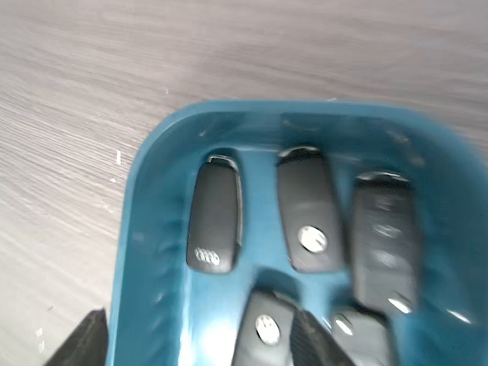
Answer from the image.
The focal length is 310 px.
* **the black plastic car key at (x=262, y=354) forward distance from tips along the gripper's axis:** 0.05m
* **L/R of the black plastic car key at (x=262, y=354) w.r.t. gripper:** right
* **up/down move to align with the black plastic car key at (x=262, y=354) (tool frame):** 0.09m down
